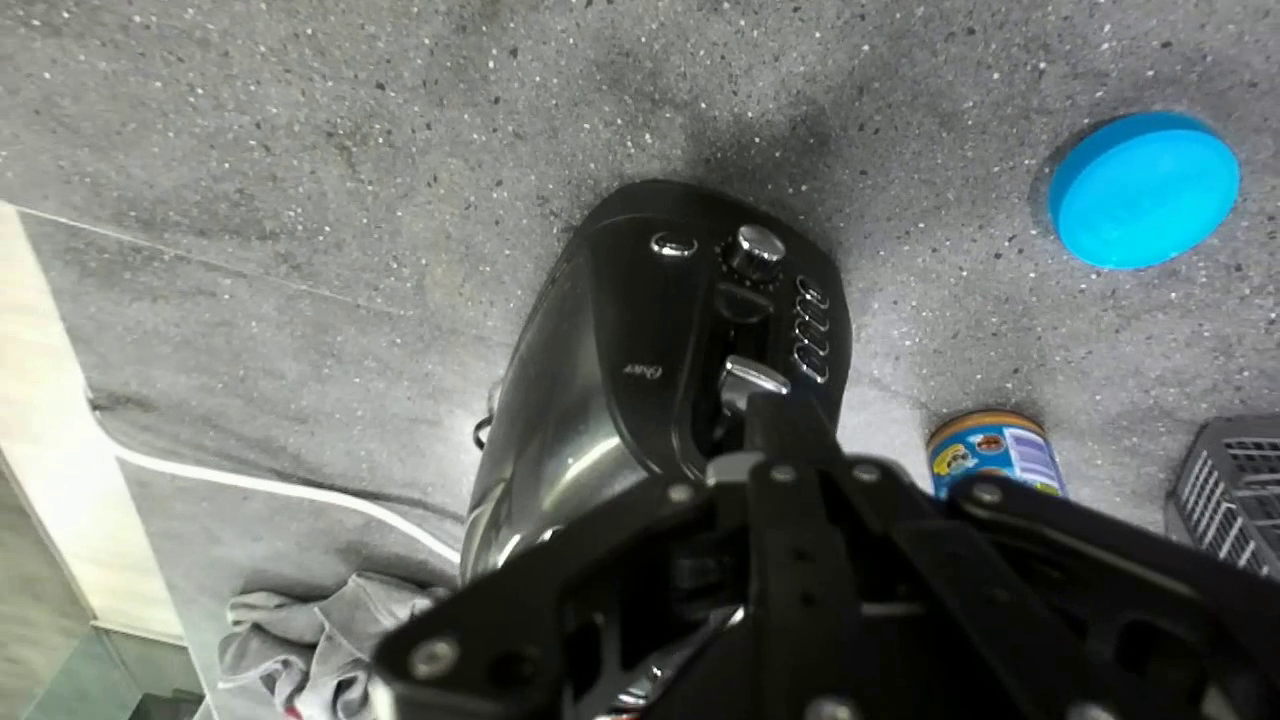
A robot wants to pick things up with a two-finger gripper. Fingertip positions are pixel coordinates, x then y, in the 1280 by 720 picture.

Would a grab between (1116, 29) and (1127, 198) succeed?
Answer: No

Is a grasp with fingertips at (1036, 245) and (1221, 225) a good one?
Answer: Yes

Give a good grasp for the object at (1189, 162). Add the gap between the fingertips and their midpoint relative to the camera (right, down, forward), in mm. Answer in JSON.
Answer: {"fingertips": [[1041, 241], [1243, 126]], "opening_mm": 90, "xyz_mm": [232, -83, 348]}

